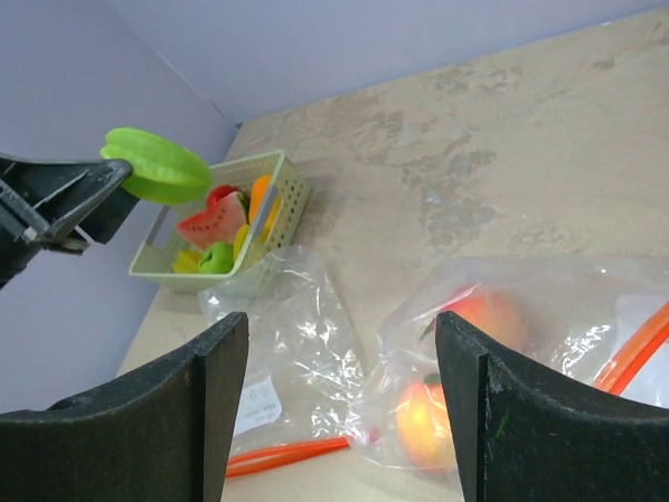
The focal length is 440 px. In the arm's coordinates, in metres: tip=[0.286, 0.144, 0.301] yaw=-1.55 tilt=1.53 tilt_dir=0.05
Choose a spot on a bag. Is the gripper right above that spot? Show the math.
Bag: pixel (562, 324)
Where the gripper would land: (551, 469)
Offset right in the image ≈ 0.040 m
Offset up in the image ≈ 0.114 m
Image right, in the arm's axes = (cos(yaw), sin(yaw)) = (cos(-1.55), sin(-1.55)) = (0.021, -1.000)
Image up, in the arm's axes = (-sin(yaw), cos(yaw)) = (1.000, 0.021)
Move = offset right × image right + offset up × image up = 0.040 × (0.021, -1.000) + 0.114 × (1.000, 0.021) = (0.115, -0.038) m
New position = tip + move = (0.286, 0.144) + (0.115, -0.038) = (0.401, 0.106) m
Distance to move = √(0.115² + (-0.038)²) = 0.121 m
Lined up (within 0.02 m)? 0.121 ≥ 0.02, so no
